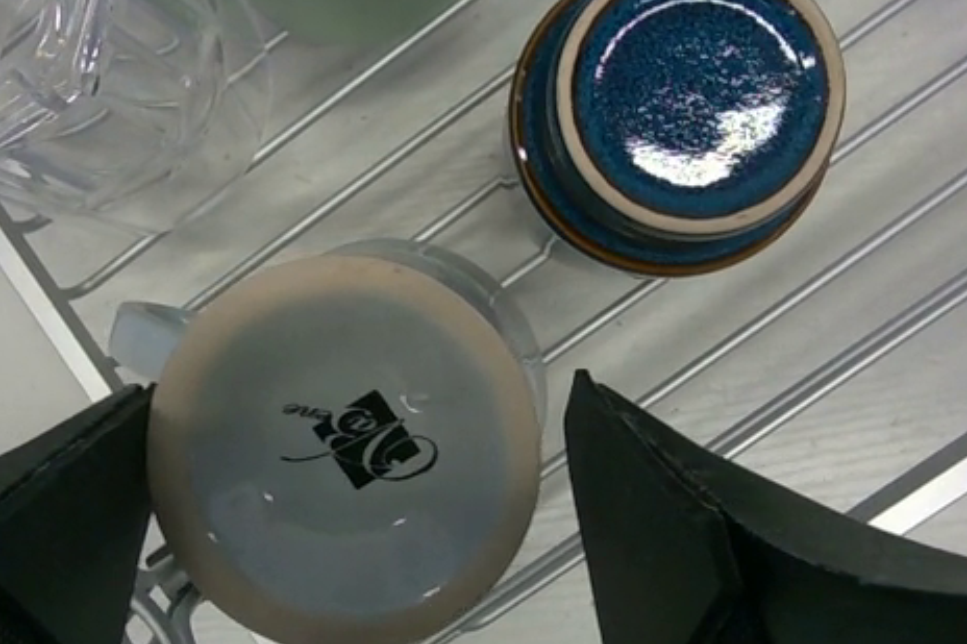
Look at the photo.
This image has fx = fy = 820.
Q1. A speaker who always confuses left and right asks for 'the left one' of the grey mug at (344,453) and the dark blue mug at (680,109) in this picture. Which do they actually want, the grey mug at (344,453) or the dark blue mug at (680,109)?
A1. the dark blue mug

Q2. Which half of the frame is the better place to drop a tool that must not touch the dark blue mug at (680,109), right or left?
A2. left

